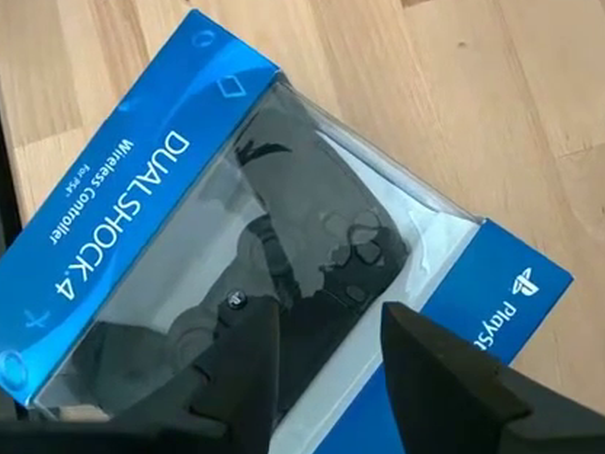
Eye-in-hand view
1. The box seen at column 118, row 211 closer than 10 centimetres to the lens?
No
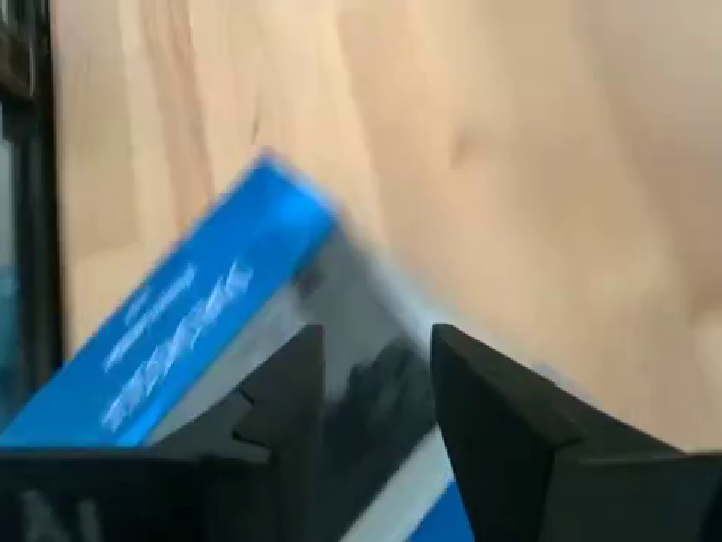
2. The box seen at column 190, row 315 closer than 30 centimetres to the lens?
Yes
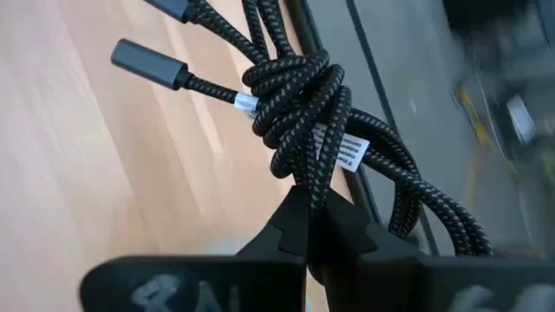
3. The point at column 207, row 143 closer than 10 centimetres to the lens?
No
